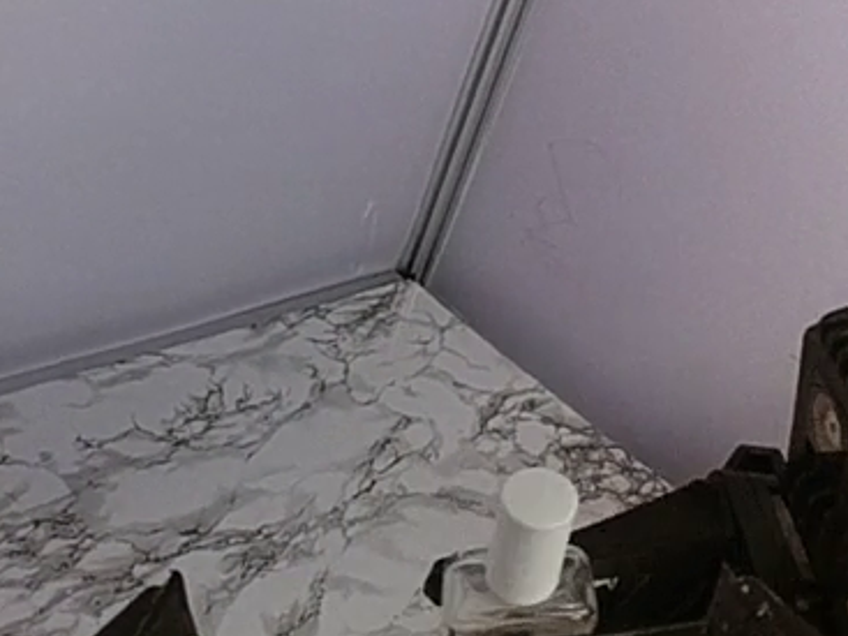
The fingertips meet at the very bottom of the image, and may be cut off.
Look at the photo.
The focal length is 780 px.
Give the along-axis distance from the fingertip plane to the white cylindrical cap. 0.050 m
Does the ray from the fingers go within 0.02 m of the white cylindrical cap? No
